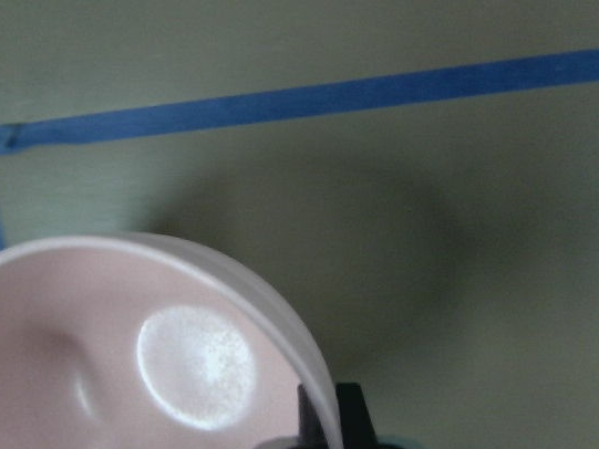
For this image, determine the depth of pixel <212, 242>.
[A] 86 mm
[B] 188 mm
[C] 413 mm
B
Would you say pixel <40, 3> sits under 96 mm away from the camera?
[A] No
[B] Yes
A
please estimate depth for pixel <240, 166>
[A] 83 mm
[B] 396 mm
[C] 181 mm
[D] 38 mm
C
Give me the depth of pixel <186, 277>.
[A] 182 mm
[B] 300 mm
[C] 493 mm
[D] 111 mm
A
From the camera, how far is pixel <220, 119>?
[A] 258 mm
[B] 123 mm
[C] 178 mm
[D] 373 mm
C
